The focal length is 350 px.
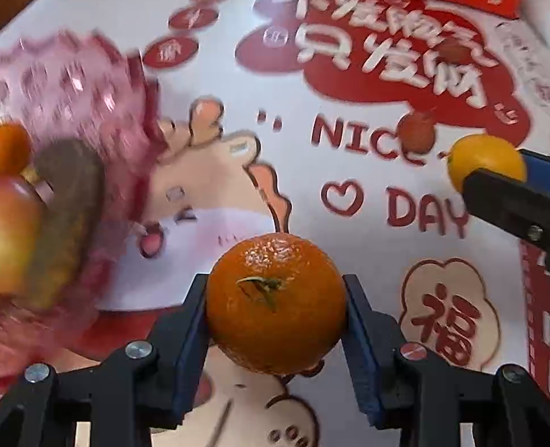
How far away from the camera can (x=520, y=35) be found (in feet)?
1.30

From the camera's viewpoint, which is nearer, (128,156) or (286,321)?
(286,321)

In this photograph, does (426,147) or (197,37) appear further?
(197,37)

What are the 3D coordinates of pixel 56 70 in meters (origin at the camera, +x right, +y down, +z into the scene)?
(-0.176, -0.119, 0.221)

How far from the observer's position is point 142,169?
15.9cm

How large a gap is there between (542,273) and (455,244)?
0.09 meters

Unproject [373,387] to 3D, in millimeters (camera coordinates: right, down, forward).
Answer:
(23, 39, 74)

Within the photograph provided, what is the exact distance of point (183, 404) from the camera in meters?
0.07

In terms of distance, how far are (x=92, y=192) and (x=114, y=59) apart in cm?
10.1

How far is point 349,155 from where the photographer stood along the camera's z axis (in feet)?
0.84

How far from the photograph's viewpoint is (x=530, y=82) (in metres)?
0.34

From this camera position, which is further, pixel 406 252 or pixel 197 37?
pixel 197 37

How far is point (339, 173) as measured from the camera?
0.818ft

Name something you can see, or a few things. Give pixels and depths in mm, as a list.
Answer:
- pink fruit dish (56, 84): 225 mm

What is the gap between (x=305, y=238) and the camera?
0.738 ft

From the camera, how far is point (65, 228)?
0.502 feet

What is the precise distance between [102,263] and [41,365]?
3.31 inches

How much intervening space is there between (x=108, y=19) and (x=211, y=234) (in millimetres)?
320
